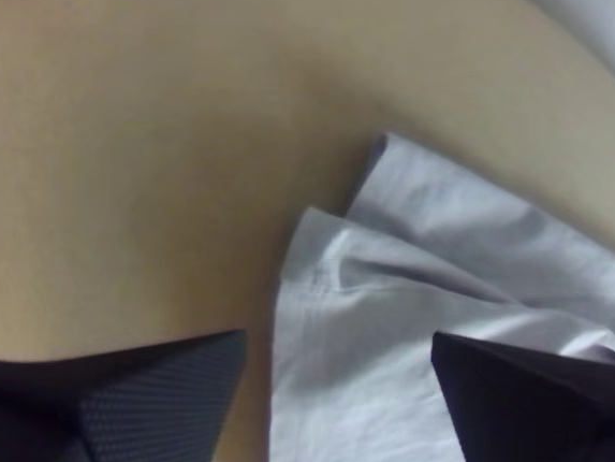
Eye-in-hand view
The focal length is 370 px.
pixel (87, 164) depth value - 16.2 cm
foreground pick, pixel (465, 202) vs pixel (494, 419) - Pixel (494, 419)
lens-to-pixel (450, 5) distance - 18.7 cm
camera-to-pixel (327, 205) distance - 17.9 cm
